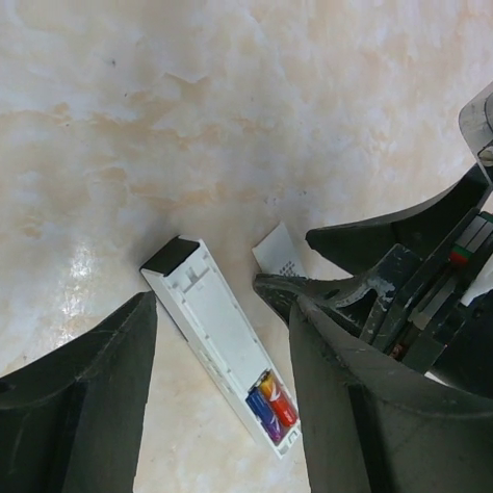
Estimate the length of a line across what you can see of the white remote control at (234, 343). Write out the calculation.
Actual span ≈ 3.3 cm
Edge pixels: (203, 365), (254, 331)
Span in pixels = √((254 - 203)² + (365 - 331)²) = 61 px
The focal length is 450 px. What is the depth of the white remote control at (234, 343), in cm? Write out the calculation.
Distance = focal length × actual span / span in pixels = 450 × 3.3 / 61 = 24.3 cm
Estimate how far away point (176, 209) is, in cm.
23.3
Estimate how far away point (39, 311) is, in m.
0.195
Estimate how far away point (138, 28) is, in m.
0.209
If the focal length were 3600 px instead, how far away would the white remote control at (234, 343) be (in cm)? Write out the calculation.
Distance = focal length × actual span / span in pixels = 3600 × 3.3 / 61 = 194.8 cm
